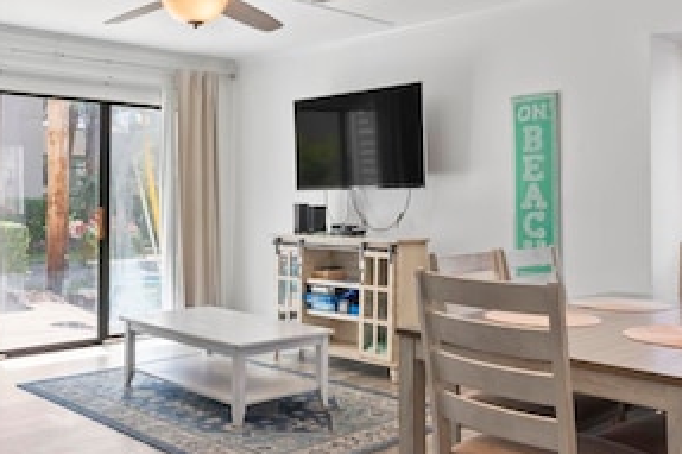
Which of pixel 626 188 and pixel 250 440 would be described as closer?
pixel 250 440

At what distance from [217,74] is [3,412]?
11.6ft

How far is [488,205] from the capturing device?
5.10 metres

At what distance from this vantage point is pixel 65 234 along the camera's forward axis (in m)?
5.81

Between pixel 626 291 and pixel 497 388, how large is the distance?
2.74 meters

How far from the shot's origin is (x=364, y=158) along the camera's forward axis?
548cm

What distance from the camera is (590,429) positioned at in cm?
285

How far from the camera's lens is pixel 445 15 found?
518cm

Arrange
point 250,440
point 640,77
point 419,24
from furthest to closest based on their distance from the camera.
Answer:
1. point 419,24
2. point 640,77
3. point 250,440

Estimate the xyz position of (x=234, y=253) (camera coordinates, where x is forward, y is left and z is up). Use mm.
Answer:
(6816, 980, -234)

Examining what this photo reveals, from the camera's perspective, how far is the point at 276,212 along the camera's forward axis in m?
6.49

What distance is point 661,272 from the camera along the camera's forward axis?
4.48 metres

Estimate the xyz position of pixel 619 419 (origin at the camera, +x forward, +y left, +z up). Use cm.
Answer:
(298, -103, -72)

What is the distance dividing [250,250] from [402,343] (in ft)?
14.3

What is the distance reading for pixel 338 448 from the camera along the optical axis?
365cm

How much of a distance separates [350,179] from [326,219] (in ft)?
1.71

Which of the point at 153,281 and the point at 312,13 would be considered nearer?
the point at 312,13

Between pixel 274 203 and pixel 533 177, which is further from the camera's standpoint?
pixel 274 203

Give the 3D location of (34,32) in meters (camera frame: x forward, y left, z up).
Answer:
(5.45, 2.27, 1.44)

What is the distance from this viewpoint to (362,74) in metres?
5.82

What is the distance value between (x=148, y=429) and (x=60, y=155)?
2.79 metres

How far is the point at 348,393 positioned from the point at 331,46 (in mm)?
2780

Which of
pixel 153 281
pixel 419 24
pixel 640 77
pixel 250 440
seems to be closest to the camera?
pixel 250 440
